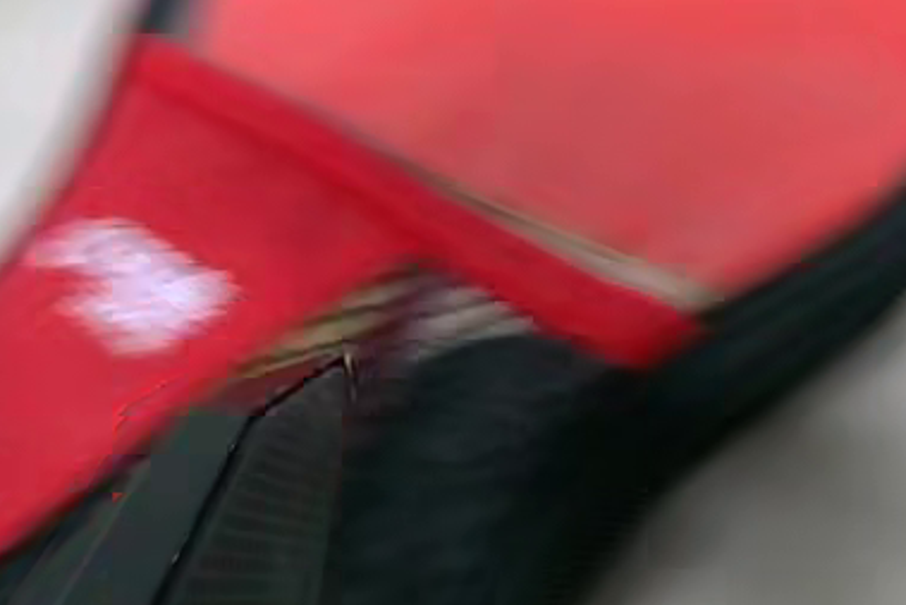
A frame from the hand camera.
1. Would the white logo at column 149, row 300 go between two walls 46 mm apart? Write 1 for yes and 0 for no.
1
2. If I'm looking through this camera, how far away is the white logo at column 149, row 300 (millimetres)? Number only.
154
